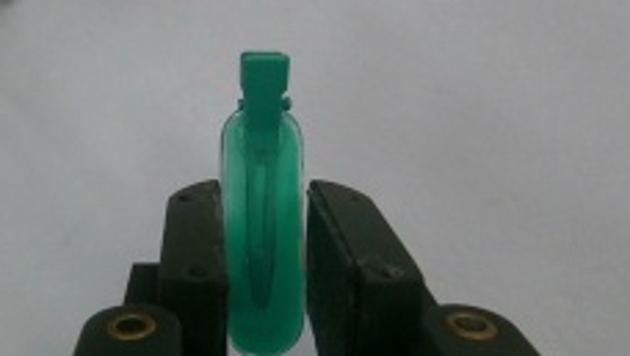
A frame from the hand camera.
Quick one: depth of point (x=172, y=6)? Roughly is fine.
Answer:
18 centimetres
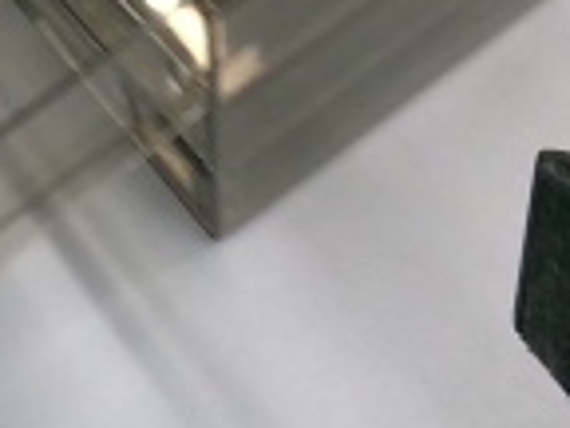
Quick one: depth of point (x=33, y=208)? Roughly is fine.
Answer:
15 centimetres
